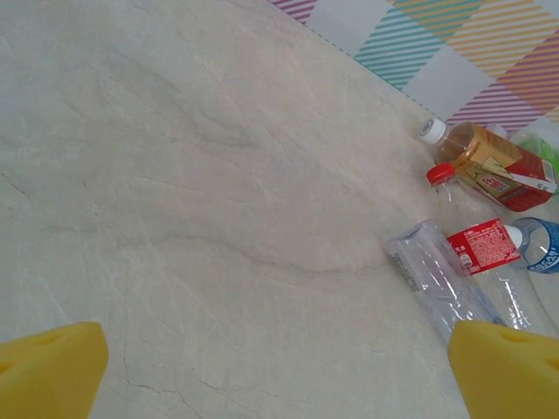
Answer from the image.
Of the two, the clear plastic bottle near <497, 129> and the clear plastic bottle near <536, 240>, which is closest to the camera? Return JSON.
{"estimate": "clear plastic bottle near <536, 240>"}
